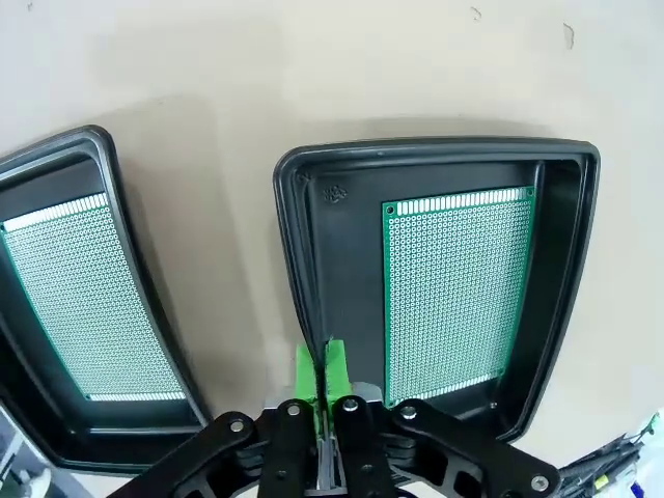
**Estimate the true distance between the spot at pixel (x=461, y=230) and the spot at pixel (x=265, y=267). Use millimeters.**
89 millimeters.

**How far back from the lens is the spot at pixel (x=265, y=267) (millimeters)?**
164 millimeters.

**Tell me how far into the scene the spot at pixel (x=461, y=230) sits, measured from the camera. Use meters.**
0.162 meters.

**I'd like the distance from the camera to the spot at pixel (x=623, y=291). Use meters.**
0.206 meters.

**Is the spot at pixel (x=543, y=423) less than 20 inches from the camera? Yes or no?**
Yes.

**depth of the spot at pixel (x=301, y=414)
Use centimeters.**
10.2 centimeters.

